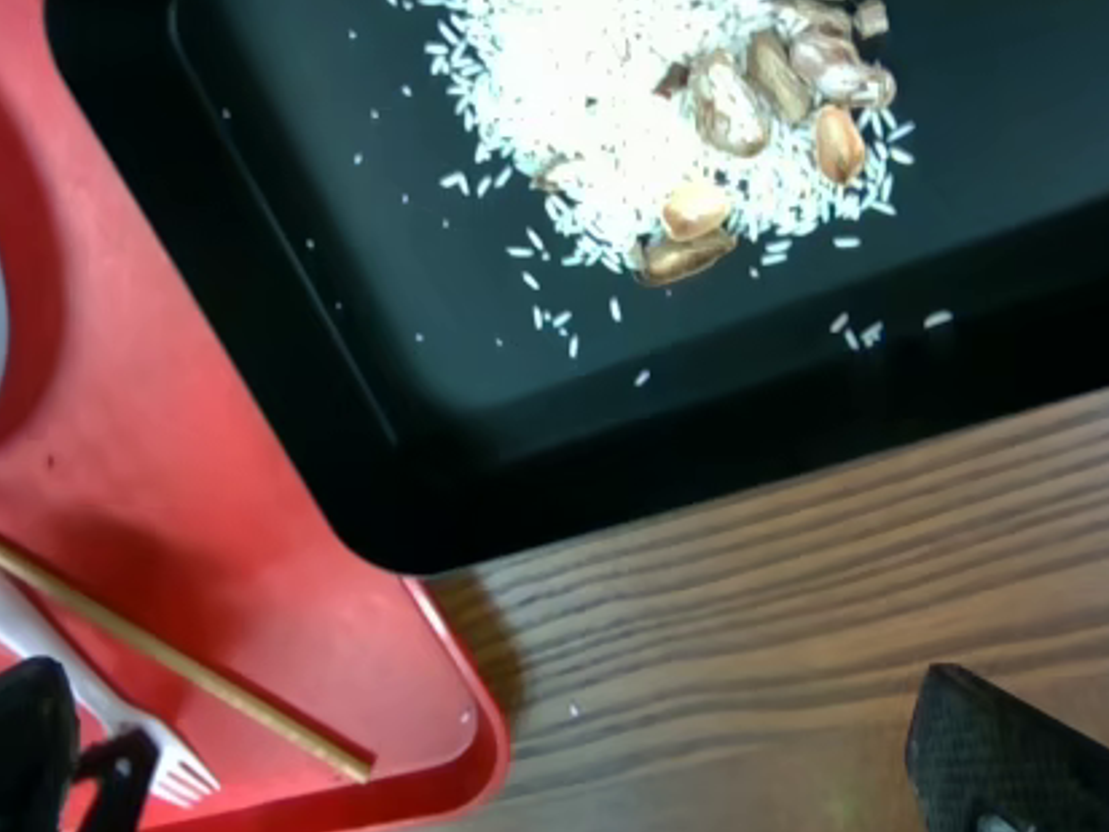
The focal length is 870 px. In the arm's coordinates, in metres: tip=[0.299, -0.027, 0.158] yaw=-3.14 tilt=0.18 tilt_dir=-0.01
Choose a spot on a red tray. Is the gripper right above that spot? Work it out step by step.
Red tray: at (127, 476)
Spot straight below the gripper: (598, 269)
Offset right in the image: about -0.163 m
Offset up in the image: about -0.088 m
Image right, in the arm's axes = (cos(yaw), sin(yaw)) = (cos(-3.14), sin(-3.14)) = (-1.000, -0.002)
Image up, in the arm's axes = (-sin(yaw), cos(yaw)) = (0.002, -1.000)
Move = offset right * image right + offset up * image up = -0.163 * (-1.000, -0.002) + (-0.088) * (0.002, -1.000) = (0.163, 0.088) m
Goal = tip + move = (0.299, -0.027) + (0.163, 0.088) = (0.462, 0.061) m
Distance to move = sqrt(0.163^2 + 0.088^2) = 0.185 m
Lined up (within 0.02 m)? 0.185 >= 0.02, so no
